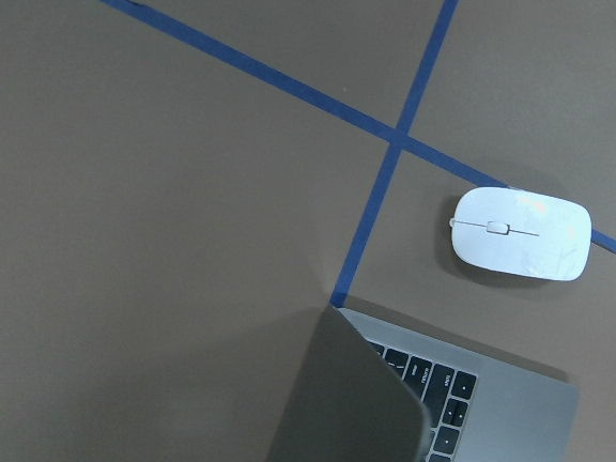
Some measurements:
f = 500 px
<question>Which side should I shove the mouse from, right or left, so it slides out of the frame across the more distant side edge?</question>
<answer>right</answer>
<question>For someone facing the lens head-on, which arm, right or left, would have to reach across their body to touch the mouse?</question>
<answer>right</answer>
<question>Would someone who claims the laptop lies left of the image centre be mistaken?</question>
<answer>yes</answer>
